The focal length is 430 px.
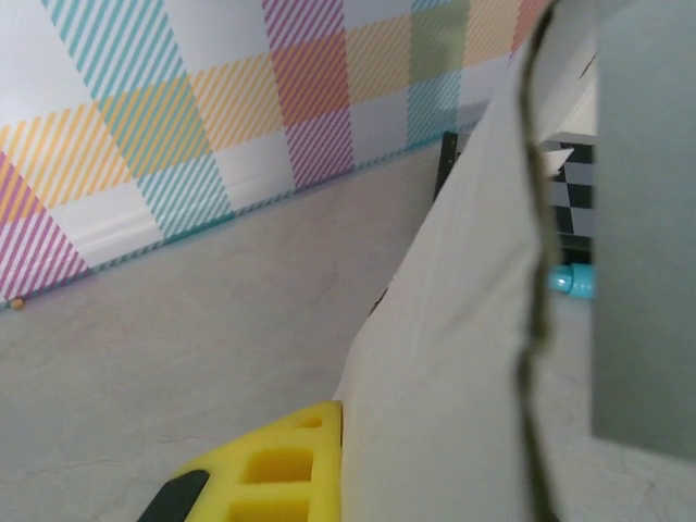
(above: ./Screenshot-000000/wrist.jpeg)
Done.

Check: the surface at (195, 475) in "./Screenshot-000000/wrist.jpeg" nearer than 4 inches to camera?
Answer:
Yep
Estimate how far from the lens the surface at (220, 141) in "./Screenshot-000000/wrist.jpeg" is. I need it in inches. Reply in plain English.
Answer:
The surface at (220, 141) in "./Screenshot-000000/wrist.jpeg" appears at a camera distance of 19 inches.
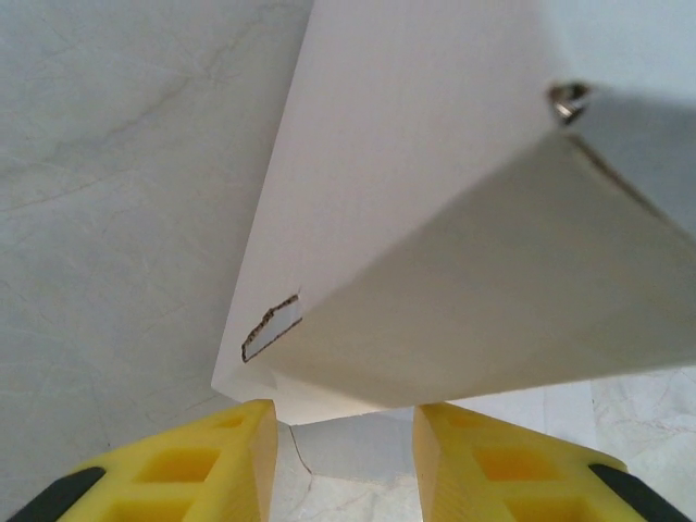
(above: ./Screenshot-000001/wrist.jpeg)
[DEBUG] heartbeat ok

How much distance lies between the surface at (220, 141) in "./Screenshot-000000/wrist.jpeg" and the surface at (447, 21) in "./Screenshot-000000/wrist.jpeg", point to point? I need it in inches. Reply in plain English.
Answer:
The actual distance between the surface at (220, 141) in "./Screenshot-000000/wrist.jpeg" and the surface at (447, 21) in "./Screenshot-000000/wrist.jpeg" is close to 12 inches.
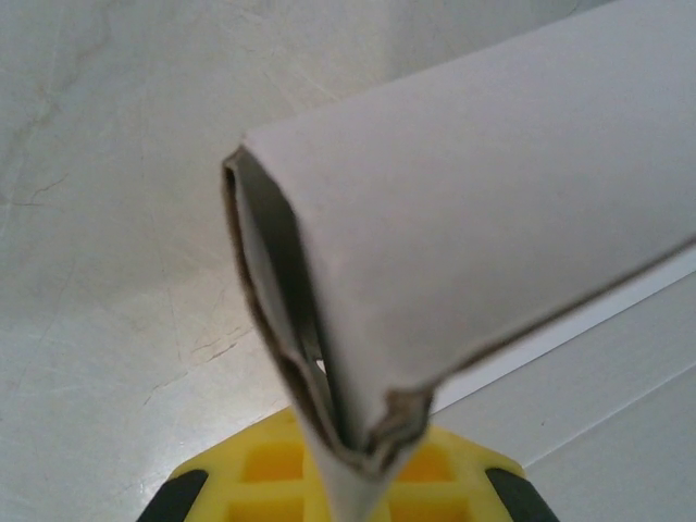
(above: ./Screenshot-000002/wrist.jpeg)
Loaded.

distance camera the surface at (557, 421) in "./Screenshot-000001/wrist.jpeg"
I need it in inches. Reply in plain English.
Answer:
The surface at (557, 421) in "./Screenshot-000001/wrist.jpeg" is at a depth of 8 inches.
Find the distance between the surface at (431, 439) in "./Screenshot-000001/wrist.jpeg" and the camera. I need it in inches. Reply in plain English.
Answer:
The surface at (431, 439) in "./Screenshot-000001/wrist.jpeg" has a depth from the camera of 3 inches.
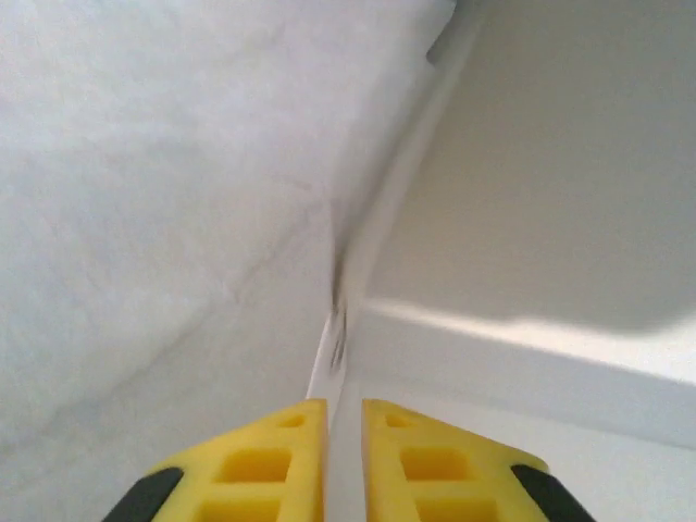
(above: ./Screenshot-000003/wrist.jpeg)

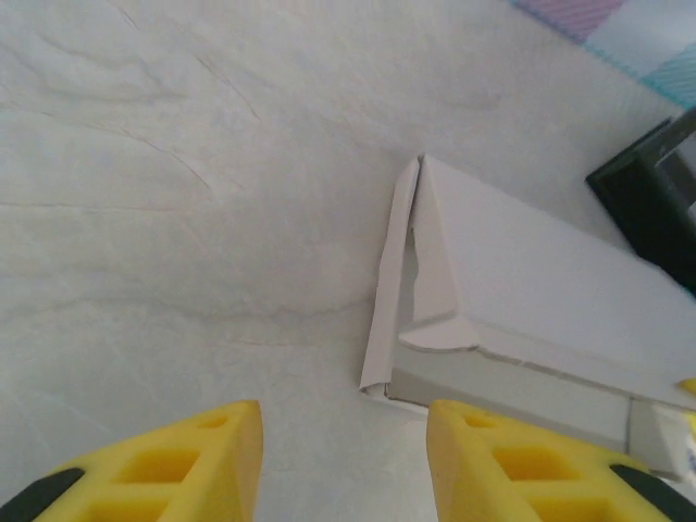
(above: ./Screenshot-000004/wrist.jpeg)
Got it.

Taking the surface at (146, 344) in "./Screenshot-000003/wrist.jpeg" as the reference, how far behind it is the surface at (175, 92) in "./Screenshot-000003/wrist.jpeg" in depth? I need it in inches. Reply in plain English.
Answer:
From the viewpoint, the surface at (175, 92) in "./Screenshot-000003/wrist.jpeg" is farther than the surface at (146, 344) in "./Screenshot-000003/wrist.jpeg" by approximately 3 inches.
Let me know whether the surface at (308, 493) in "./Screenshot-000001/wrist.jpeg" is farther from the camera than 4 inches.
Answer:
Yep
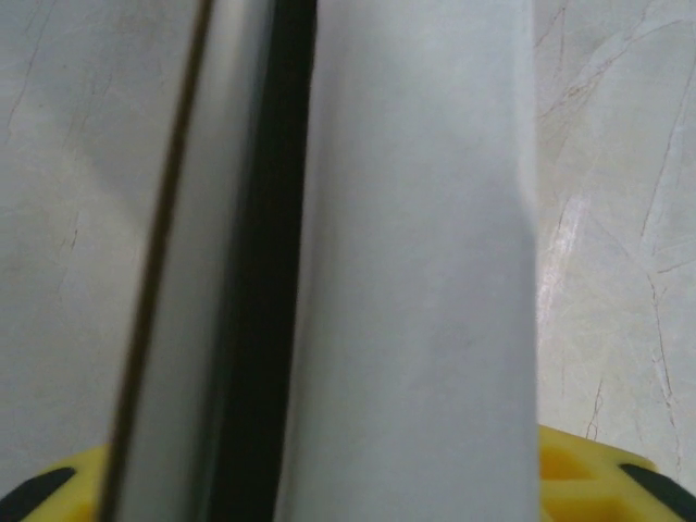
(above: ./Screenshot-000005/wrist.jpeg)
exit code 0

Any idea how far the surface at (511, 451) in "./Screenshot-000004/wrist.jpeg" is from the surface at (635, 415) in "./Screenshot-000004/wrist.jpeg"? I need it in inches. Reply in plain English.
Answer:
The distance of the surface at (511, 451) in "./Screenshot-000004/wrist.jpeg" from the surface at (635, 415) in "./Screenshot-000004/wrist.jpeg" is about 10 inches.
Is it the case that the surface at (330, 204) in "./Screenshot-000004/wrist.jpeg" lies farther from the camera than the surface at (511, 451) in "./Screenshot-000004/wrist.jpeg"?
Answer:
Yep
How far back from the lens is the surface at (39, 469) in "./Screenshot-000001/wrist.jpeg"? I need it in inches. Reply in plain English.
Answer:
The camera's distance to the surface at (39, 469) in "./Screenshot-000001/wrist.jpeg" comes out to 5 inches.
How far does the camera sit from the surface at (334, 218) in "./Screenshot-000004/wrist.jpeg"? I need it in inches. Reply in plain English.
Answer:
Looking through the camera, the surface at (334, 218) in "./Screenshot-000004/wrist.jpeg" is about 10 inches away.
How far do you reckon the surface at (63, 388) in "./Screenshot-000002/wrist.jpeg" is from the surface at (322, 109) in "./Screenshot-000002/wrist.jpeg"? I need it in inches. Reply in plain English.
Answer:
From the surface at (63, 388) in "./Screenshot-000002/wrist.jpeg" to the surface at (322, 109) in "./Screenshot-000002/wrist.jpeg" it is 4 inches.
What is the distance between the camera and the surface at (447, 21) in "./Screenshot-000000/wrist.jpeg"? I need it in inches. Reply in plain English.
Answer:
The image puts the surface at (447, 21) in "./Screenshot-000000/wrist.jpeg" at a depth of 20 inches.
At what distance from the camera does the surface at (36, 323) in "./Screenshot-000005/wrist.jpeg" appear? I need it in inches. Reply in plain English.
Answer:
The estimated depth of the surface at (36, 323) in "./Screenshot-000005/wrist.jpeg" from the camera is 7 inches.
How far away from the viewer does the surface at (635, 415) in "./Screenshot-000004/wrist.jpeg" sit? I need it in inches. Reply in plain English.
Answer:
Measured from the camera, the surface at (635, 415) in "./Screenshot-000004/wrist.jpeg" is 10 inches away.
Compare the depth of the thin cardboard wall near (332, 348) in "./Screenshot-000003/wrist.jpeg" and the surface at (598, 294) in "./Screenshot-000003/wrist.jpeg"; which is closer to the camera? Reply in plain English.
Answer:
Between the surface at (598, 294) in "./Screenshot-000003/wrist.jpeg" and the thin cardboard wall near (332, 348) in "./Screenshot-000003/wrist.jpeg", the nearer to the camera turns out to be the thin cardboard wall near (332, 348) in "./Screenshot-000003/wrist.jpeg".
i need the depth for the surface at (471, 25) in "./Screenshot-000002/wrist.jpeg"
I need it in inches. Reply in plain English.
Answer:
Relative to the camera, the surface at (471, 25) in "./Screenshot-000002/wrist.jpeg" sits at a depth of 6 inches.
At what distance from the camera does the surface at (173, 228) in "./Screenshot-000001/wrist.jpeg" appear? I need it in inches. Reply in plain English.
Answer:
In camera coordinates, the surface at (173, 228) in "./Screenshot-000001/wrist.jpeg" has a depth of 6 inches.
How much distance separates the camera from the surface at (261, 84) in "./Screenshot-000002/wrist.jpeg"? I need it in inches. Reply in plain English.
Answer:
From where the picture was taken, the surface at (261, 84) in "./Screenshot-000002/wrist.jpeg" is about 5 inches away.
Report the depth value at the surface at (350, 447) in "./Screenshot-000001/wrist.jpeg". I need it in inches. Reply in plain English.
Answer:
The z-distance from the camera to the surface at (350, 447) in "./Screenshot-000001/wrist.jpeg" is 7 inches.
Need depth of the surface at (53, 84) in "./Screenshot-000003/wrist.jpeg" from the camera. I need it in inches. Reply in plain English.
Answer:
The range from the camera to the surface at (53, 84) in "./Screenshot-000003/wrist.jpeg" is 9 inches.
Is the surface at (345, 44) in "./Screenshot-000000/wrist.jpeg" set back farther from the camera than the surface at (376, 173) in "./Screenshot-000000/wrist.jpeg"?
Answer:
Nope
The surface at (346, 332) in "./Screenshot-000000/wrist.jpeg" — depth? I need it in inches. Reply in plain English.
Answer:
The surface at (346, 332) in "./Screenshot-000000/wrist.jpeg" is at a depth of 16 inches.
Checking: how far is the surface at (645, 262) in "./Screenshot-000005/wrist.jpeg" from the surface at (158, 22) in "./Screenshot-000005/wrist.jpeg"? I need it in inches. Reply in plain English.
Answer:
From the surface at (645, 262) in "./Screenshot-000005/wrist.jpeg" to the surface at (158, 22) in "./Screenshot-000005/wrist.jpeg" it is 10 inches.
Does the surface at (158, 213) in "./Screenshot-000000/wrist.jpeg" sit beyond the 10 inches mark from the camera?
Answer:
Yep
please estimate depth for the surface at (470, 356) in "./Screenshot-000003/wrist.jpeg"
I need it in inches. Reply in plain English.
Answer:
The camera is separated from the surface at (470, 356) in "./Screenshot-000003/wrist.jpeg" by 7 inches.
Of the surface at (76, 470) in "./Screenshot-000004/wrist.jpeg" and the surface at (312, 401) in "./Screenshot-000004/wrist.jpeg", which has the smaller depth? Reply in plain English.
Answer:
Weighing the surface at (76, 470) in "./Screenshot-000004/wrist.jpeg" against the surface at (312, 401) in "./Screenshot-000004/wrist.jpeg" for camera distance, the nearer is the surface at (76, 470) in "./Screenshot-000004/wrist.jpeg".
